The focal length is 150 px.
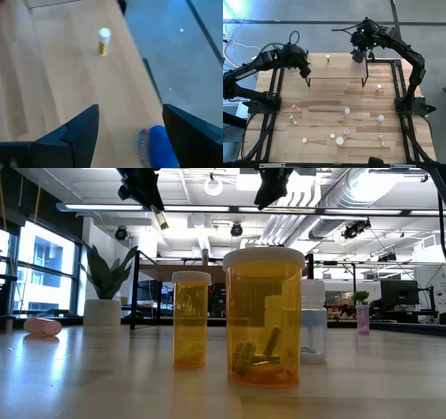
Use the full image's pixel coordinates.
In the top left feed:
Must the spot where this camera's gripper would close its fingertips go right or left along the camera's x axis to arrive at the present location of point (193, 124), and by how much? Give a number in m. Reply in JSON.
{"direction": "right", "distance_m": 0.024}

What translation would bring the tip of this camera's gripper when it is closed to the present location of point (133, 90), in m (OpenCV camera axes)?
(0.031, -0.006, 0.198)

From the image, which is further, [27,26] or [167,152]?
[27,26]

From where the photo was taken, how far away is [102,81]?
0.995 feet

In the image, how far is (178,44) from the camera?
153.0 cm

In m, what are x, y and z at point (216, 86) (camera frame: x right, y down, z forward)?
(1.047, 0.025, 1.443)

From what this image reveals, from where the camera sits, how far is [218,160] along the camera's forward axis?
5.4 centimetres

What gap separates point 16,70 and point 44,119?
164 millimetres

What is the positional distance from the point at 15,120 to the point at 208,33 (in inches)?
76.00

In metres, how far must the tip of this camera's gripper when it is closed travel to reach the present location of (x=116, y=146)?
0.190

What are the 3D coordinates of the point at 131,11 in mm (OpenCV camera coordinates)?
(215, -764, 1578)

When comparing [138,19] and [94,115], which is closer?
[94,115]

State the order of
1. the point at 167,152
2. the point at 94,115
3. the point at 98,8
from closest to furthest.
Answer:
1. the point at 94,115
2. the point at 167,152
3. the point at 98,8

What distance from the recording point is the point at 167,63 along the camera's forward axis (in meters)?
1.447

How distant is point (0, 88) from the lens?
1.376ft

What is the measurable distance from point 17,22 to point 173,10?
1.663 meters

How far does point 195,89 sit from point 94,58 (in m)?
1.381

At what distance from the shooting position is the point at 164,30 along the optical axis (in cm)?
155.6

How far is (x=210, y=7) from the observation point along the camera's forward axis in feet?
5.731

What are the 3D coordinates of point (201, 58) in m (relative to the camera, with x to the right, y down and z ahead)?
(0.942, -0.259, 1.514)

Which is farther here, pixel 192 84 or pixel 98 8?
pixel 192 84

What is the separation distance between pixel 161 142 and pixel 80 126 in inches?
6.17

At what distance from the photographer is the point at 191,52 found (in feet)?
4.993

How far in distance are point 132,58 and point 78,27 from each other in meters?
0.135

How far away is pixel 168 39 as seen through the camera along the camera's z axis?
1529 millimetres

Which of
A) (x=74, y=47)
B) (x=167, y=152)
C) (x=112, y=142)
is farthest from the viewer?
(x=74, y=47)

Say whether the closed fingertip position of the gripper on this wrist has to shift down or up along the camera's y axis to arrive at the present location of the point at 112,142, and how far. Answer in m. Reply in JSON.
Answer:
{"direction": "down", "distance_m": 0.087}
